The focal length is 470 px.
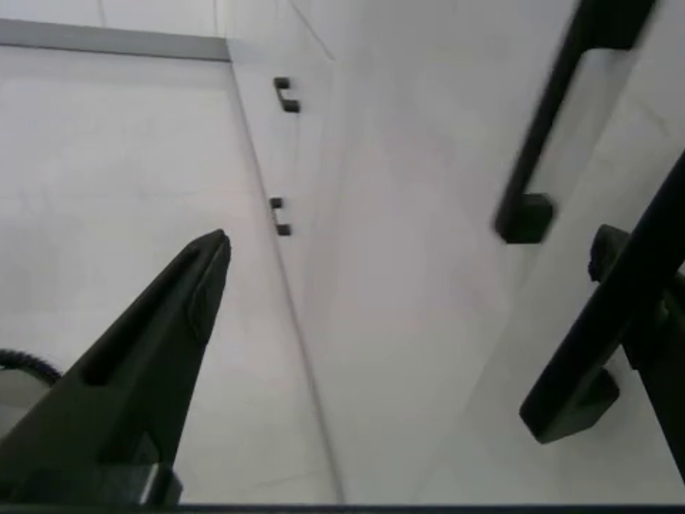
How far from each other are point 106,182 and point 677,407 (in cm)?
134.3

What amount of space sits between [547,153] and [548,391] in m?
0.10

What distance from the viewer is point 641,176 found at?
0.446ft

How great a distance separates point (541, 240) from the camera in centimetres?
18.0

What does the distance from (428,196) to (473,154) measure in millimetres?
57

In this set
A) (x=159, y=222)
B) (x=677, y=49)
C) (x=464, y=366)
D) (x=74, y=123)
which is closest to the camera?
(x=677, y=49)

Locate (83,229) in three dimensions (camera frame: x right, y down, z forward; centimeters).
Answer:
(-58.6, -6.3, 108.8)

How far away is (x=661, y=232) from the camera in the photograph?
0.284 feet

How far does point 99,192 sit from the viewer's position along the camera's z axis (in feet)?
3.90

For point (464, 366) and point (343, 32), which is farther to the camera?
point (343, 32)

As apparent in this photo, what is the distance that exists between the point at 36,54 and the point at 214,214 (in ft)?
3.84

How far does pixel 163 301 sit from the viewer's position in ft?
0.32

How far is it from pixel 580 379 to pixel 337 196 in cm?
41.7

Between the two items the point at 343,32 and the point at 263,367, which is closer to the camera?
the point at 343,32

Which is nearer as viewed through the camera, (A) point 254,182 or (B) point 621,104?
(B) point 621,104

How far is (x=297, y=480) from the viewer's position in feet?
2.21

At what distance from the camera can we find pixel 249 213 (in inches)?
44.64

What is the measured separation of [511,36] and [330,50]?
0.35 m

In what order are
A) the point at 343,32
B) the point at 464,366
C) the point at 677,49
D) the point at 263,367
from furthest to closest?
the point at 263,367, the point at 343,32, the point at 464,366, the point at 677,49

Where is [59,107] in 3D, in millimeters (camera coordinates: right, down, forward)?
(-891, -470, 1515)

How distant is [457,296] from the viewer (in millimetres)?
254

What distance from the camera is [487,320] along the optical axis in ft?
0.74

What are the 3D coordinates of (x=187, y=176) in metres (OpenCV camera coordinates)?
(-0.406, -0.210, 1.243)
